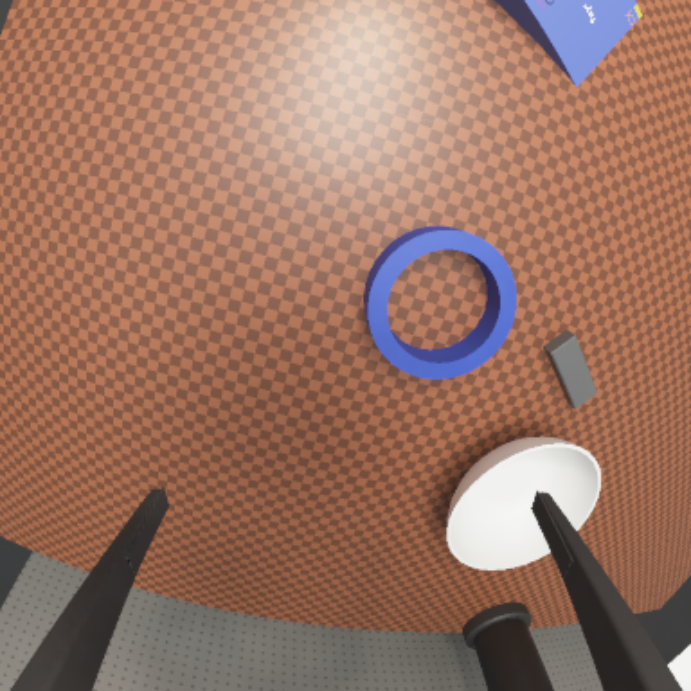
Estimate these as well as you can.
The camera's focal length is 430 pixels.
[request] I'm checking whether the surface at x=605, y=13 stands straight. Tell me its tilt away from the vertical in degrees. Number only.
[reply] 70
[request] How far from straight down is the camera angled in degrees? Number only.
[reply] 22
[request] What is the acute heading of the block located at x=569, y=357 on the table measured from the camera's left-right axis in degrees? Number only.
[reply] 55
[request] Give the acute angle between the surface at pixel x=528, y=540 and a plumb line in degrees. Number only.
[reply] 26
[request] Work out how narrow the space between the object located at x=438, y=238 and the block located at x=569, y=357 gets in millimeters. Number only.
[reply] 47
